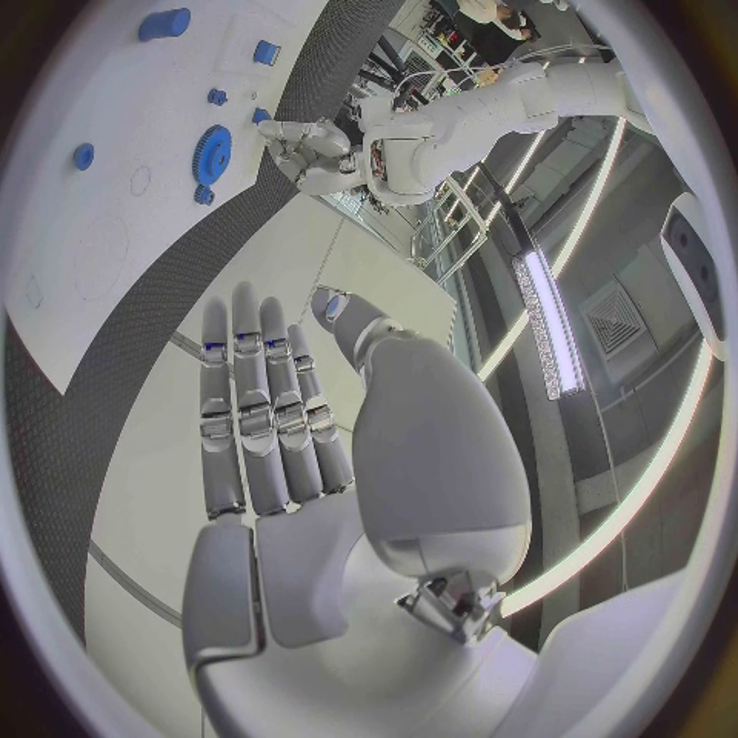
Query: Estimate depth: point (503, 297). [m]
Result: Roughly 2.220 meters from the viewpoint.
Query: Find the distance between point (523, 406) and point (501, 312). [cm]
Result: I'd say 99.2 centimeters.
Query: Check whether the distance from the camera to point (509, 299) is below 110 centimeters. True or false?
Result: false
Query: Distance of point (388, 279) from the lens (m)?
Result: 1.332 meters.
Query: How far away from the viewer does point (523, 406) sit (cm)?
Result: Around 182.3 centimeters.
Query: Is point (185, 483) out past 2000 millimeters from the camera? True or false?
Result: false
